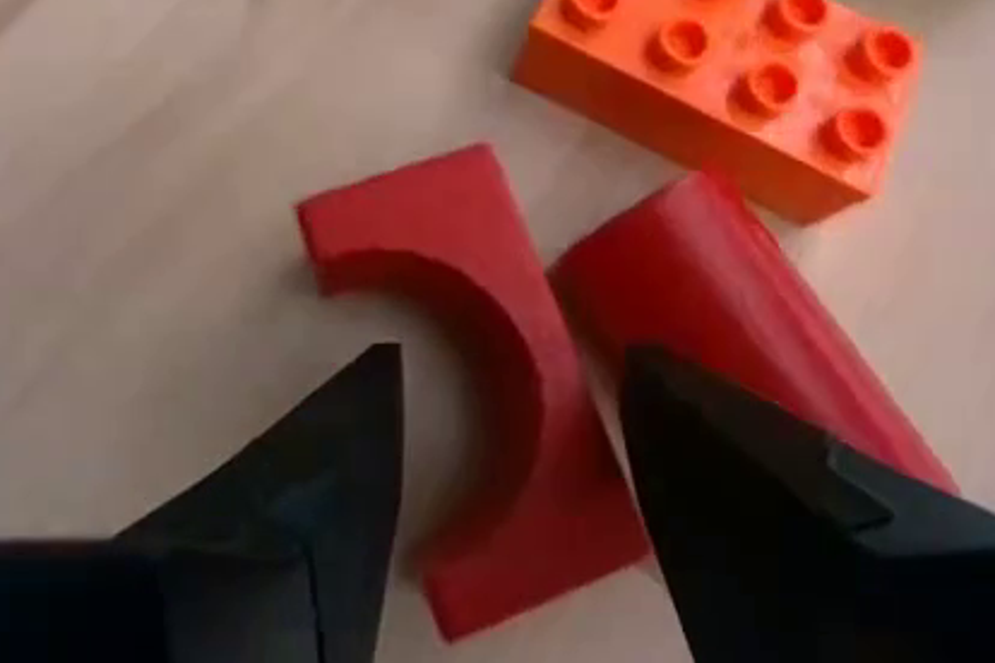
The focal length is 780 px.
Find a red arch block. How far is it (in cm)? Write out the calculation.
Position in the image: (568, 455)
Endpoints: (389, 170), (547, 598)
Size in pixels = √((547 − 389)² + (598 − 170)²) = 456 px
True size ≈ 6.0 cm
Depth = focal length × true size / size in pixels = 780 × 6.0 / 456 = 10.3 cm
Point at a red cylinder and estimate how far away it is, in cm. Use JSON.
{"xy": [748, 315], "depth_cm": 11.1}
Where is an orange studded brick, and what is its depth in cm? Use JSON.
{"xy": [719, 54], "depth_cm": 12.9}
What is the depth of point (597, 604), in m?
0.124
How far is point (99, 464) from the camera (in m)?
0.120
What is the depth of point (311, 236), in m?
0.106
